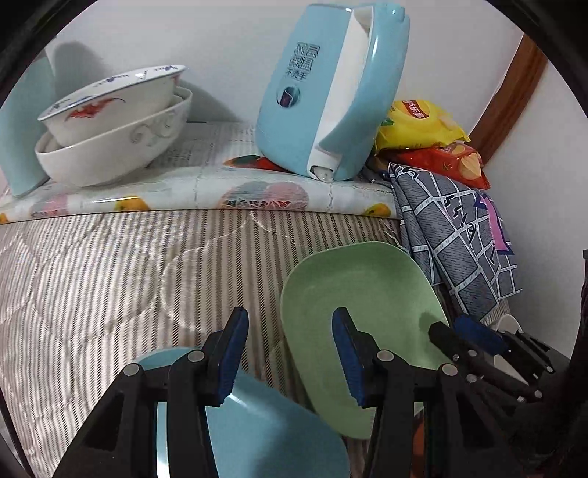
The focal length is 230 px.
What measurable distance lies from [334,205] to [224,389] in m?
0.185

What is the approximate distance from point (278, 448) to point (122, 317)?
140mm

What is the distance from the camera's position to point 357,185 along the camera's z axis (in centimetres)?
22.6

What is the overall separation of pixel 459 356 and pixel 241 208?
21.2 cm

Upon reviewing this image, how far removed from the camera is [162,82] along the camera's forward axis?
13.2cm

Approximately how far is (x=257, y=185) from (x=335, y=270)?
0.098 m

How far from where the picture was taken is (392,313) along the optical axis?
0.187 meters

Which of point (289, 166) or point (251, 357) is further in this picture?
point (289, 166)

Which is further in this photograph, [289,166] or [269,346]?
[289,166]

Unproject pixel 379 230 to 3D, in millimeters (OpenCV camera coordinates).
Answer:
(100, -28, 240)

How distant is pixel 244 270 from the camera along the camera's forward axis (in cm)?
17.5

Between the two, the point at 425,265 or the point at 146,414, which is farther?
the point at 425,265

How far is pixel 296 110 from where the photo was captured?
0.602 ft

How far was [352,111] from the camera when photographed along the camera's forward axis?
0.130 meters

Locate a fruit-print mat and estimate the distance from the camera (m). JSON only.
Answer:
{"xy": [205, 191], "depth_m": 0.177}

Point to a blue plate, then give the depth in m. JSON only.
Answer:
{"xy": [265, 430], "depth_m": 0.101}

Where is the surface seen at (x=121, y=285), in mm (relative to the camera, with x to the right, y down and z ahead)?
(-132, 23, 140)

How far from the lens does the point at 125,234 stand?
162 millimetres

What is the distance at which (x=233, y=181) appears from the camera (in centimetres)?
18.5
